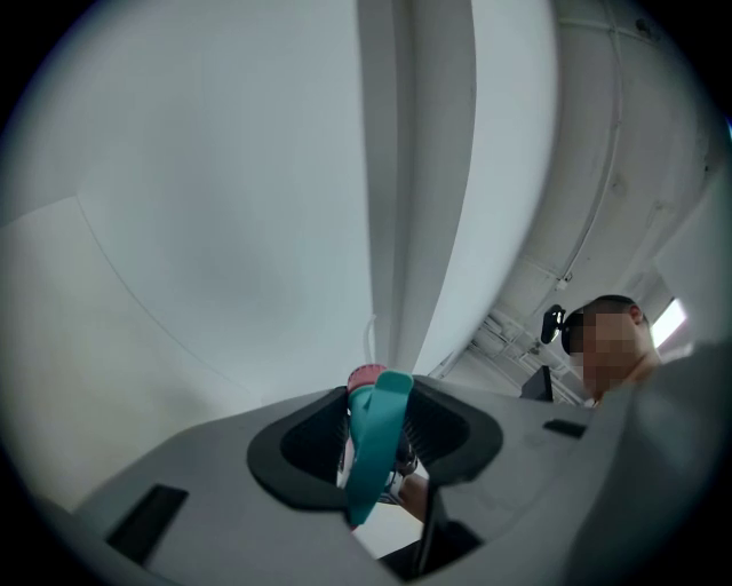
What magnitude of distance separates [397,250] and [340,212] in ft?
0.78

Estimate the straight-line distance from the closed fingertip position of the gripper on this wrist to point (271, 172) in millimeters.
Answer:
338

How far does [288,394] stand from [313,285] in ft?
1.79

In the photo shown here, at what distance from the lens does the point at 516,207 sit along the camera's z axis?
585 mm

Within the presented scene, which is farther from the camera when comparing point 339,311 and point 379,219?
point 339,311

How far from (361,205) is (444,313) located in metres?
0.51

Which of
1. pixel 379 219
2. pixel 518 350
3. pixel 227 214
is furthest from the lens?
pixel 518 350

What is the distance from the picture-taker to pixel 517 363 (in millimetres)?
1851

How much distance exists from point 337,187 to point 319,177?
44 mm

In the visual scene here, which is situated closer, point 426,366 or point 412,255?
point 412,255

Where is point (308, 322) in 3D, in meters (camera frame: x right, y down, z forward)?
(-0.178, 0.090, 0.482)

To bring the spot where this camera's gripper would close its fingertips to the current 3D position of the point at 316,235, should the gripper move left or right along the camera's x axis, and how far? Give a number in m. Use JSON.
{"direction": "left", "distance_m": 0.123}

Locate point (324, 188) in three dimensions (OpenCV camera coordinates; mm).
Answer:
(-89, -205, 306)

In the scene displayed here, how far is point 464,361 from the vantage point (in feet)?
7.80

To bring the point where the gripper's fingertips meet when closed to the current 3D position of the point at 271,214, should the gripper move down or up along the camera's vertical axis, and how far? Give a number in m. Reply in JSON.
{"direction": "up", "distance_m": 0.196}

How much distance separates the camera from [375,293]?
585mm

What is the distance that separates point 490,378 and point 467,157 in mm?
2922

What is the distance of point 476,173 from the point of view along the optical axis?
292 millimetres

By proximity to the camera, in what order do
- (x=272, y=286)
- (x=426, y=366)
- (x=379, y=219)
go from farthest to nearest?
1. (x=426, y=366)
2. (x=379, y=219)
3. (x=272, y=286)

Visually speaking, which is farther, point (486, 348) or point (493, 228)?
point (486, 348)

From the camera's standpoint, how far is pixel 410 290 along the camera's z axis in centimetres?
64.5

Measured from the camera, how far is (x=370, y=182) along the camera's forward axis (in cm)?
35.2

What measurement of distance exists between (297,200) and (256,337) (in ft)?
1.16

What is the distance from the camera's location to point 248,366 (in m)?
0.44

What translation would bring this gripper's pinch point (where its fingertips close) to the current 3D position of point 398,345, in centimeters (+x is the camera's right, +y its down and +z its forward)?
(16.0, 25.5, 84.7)

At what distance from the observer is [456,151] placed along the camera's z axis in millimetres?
272

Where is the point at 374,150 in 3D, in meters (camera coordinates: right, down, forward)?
(0.011, -0.304, 0.310)
